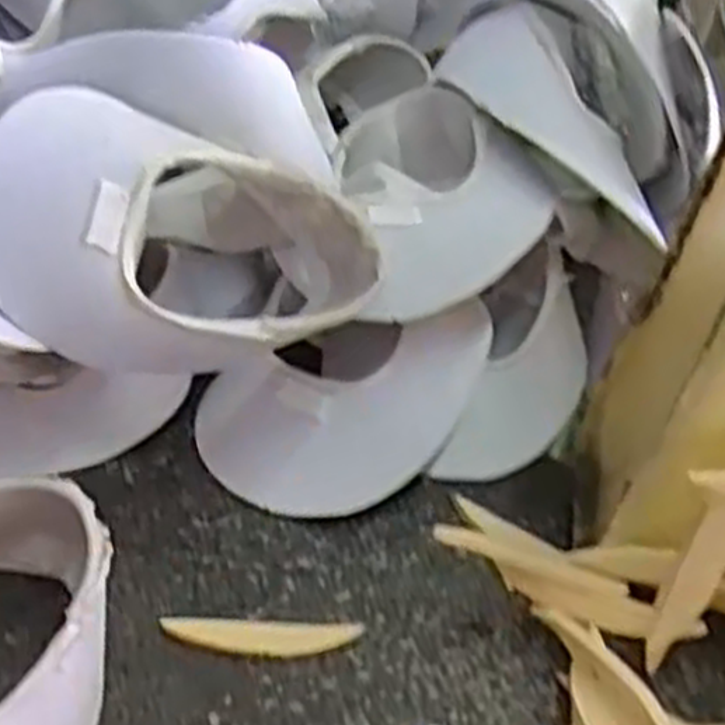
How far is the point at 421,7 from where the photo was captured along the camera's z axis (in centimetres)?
64.1

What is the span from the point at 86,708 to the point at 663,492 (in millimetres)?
220

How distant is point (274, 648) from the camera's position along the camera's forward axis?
1.379 ft

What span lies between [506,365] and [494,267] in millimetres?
76

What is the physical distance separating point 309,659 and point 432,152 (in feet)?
0.808

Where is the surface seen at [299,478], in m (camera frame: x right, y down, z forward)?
(-0.028, 0.049, 0.472)

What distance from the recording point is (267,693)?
408 mm

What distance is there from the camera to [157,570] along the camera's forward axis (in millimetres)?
441

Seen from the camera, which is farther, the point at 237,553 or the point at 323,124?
the point at 323,124

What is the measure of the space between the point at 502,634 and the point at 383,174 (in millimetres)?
202

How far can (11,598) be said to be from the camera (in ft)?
1.371

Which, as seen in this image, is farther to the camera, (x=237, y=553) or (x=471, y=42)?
(x=471, y=42)

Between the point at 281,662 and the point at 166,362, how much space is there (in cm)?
12.2

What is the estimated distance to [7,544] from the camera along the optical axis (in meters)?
0.420

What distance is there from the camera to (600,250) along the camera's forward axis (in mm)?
561

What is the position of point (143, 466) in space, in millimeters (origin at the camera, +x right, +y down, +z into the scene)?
(-96, 46, 479)

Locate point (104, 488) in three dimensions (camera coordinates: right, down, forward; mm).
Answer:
(-112, 55, 469)

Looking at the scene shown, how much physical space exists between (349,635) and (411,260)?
155 mm

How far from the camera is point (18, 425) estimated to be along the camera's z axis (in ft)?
1.550

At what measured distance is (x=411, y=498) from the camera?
489 millimetres
